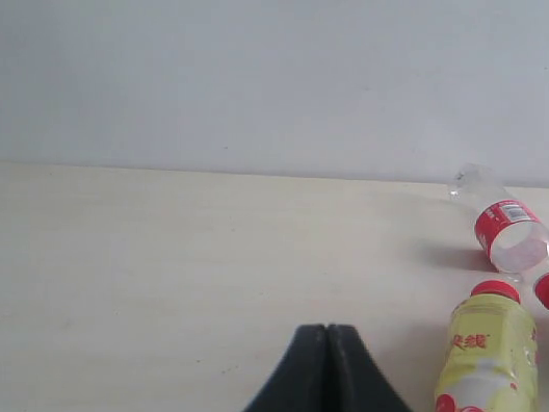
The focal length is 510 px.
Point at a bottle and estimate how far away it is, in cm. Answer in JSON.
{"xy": [486, 394], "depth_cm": 30.3}
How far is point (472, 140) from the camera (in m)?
0.71
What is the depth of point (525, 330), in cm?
36.6
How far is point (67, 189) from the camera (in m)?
0.60
